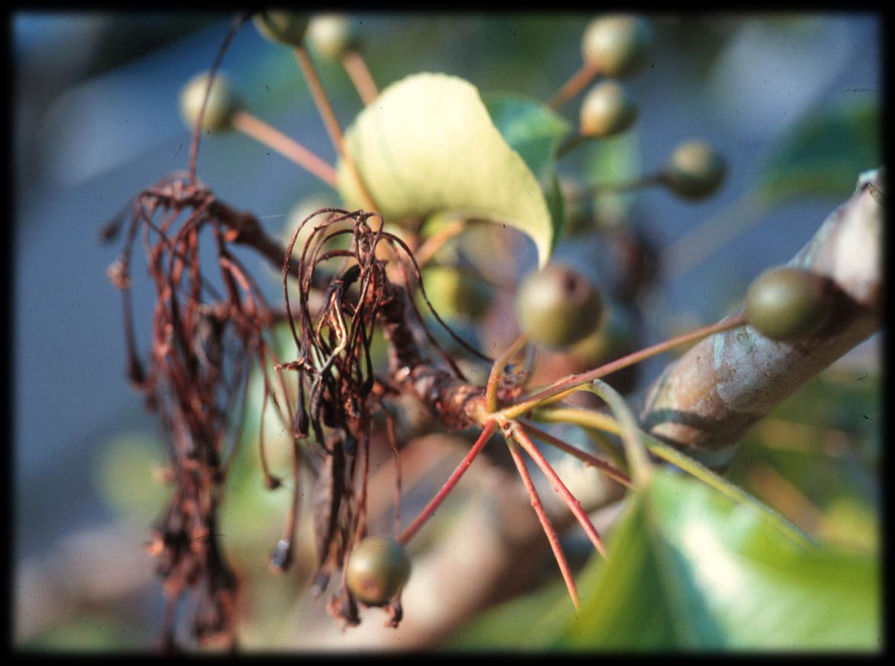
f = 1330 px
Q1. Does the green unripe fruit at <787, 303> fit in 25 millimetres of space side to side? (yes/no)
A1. yes

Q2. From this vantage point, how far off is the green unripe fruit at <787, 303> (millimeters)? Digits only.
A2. 158

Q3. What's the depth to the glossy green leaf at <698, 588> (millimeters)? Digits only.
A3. 153

